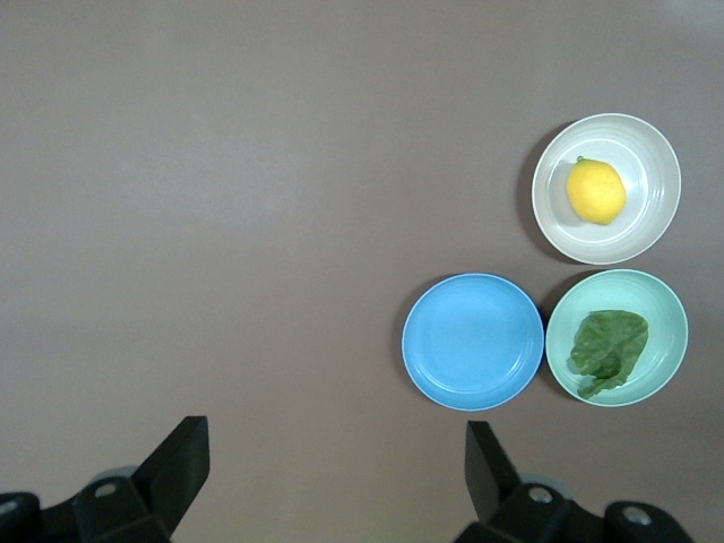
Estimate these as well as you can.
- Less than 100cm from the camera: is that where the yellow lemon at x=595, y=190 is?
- yes
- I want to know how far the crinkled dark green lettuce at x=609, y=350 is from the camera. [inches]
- Close to 24.3in.
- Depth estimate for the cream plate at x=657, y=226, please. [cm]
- About 58.7cm from the camera.
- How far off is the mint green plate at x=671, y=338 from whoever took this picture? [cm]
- Close to 61.4cm.
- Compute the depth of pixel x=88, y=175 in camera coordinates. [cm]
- Around 60.7cm.
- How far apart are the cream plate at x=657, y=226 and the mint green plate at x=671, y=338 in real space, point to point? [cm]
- About 16.2cm apart.
